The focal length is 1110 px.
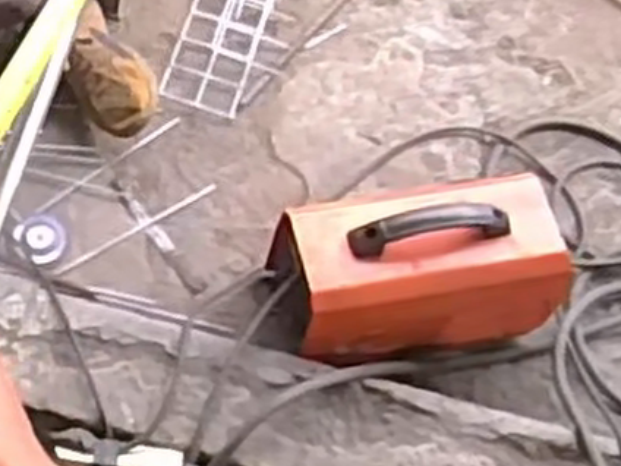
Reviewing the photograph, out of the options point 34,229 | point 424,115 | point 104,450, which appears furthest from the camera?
point 424,115

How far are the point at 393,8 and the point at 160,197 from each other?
0.491 metres

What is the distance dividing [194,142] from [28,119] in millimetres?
840

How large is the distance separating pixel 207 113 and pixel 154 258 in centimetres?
24.8

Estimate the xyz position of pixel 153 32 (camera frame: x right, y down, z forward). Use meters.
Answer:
(-0.233, -0.297, 1.623)

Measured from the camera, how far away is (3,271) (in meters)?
1.291

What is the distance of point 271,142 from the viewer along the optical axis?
1561 millimetres

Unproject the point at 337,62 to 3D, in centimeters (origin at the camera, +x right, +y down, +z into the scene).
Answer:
(3.7, -25.1, 164.7)

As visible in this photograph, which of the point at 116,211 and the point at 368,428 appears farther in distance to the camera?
the point at 116,211

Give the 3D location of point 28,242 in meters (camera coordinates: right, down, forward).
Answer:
(-0.361, 0.013, 1.391)

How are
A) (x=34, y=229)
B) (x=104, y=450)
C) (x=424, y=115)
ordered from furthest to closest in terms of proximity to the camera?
(x=424, y=115)
(x=34, y=229)
(x=104, y=450)

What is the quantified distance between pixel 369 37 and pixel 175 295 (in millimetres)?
531

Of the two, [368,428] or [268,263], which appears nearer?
[368,428]

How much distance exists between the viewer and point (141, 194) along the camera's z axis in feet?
4.893

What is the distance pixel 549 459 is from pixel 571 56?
69.9 cm

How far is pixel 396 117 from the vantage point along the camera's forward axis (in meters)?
1.623

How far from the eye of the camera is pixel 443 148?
5.309 ft

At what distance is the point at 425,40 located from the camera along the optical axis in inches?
66.96

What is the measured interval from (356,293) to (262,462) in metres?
0.213

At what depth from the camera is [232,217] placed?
150.1 cm

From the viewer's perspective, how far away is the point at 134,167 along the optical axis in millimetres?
1509

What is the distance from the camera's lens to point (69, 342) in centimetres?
126.4
